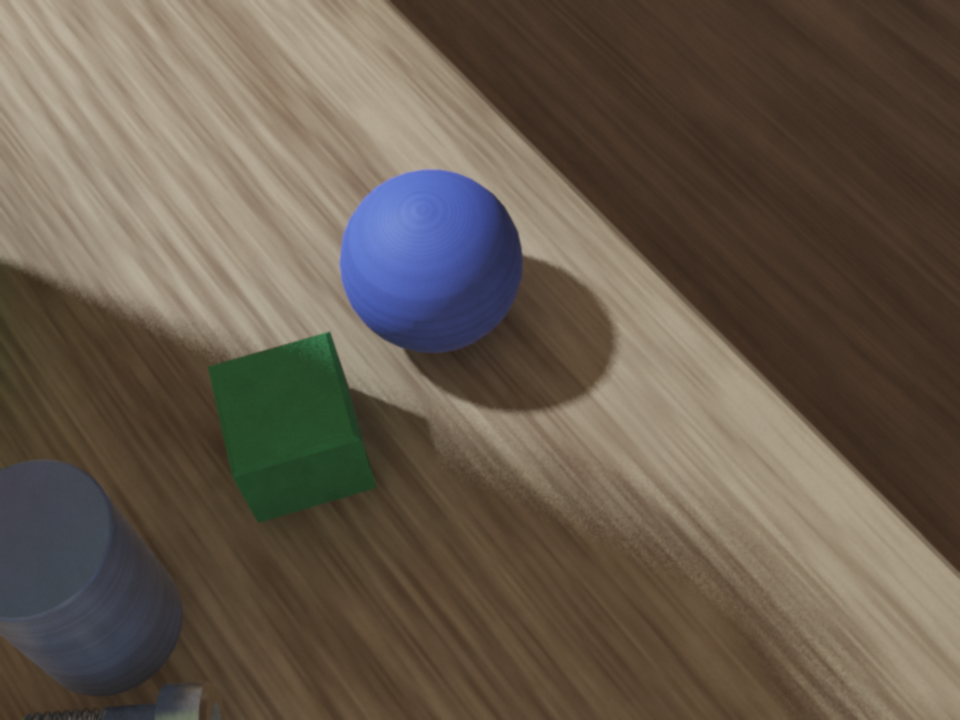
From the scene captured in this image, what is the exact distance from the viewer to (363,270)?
299 millimetres

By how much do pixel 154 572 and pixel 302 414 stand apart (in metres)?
0.042

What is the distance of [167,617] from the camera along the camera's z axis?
289 millimetres

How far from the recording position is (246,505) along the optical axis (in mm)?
311

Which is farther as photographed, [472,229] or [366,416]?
[366,416]

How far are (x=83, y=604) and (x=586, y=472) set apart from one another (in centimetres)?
10.9

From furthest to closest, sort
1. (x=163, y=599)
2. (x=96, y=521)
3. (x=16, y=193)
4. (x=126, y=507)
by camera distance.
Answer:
1. (x=16, y=193)
2. (x=126, y=507)
3. (x=163, y=599)
4. (x=96, y=521)

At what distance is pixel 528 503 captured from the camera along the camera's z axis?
12.06 inches

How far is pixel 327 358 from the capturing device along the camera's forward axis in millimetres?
296

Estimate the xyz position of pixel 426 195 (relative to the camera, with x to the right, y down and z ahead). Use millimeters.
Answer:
(-11, -34, 298)

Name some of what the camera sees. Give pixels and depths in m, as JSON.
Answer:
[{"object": "cube", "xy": [291, 427], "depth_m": 0.289}]

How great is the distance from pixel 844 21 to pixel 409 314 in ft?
1.394

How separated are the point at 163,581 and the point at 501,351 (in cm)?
9.0

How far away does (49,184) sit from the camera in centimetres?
35.6

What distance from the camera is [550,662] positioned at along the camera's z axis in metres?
0.290

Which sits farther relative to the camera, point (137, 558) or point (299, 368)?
point (299, 368)

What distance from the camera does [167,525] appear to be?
0.310 meters

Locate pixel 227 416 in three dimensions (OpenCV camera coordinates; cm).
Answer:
(-5.1, 1.1, 29.2)
